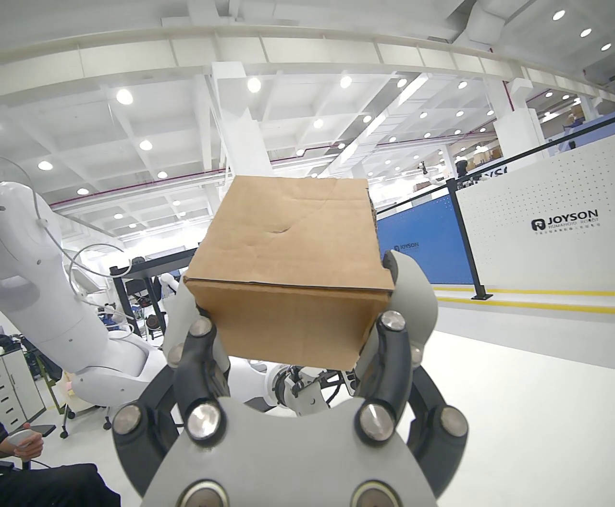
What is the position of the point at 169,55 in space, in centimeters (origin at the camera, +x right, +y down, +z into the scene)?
(-163.7, -245.4, 269.3)

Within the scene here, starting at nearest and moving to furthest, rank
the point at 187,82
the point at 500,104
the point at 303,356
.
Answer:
the point at 303,356 → the point at 187,82 → the point at 500,104

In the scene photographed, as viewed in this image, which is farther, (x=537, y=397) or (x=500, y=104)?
(x=500, y=104)

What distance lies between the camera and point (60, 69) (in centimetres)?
234.0

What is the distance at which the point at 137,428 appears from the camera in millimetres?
65

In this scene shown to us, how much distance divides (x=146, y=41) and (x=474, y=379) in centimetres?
424.1

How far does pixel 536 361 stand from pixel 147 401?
25.26 inches

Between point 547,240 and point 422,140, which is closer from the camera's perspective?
point 547,240

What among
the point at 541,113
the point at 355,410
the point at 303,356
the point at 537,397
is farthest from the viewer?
the point at 541,113

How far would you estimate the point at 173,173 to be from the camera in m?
4.608

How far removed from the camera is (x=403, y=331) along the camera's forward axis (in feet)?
0.255

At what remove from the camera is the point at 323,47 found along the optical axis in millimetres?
3241

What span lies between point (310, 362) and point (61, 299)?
0.377 meters

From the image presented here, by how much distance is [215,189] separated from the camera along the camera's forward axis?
16.684ft

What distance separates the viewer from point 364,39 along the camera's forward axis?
3398 millimetres

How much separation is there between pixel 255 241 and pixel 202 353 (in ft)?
0.153

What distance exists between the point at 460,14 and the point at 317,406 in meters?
5.765

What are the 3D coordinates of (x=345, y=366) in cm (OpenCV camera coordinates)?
(2.2, 5.8, 11.6)

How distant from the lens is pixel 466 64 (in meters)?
3.673

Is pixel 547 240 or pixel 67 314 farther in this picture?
pixel 547 240

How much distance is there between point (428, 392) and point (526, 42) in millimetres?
6908

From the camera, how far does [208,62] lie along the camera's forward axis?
2.824m

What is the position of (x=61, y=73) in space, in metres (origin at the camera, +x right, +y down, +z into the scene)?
(-2.768, -2.086, 2.345)
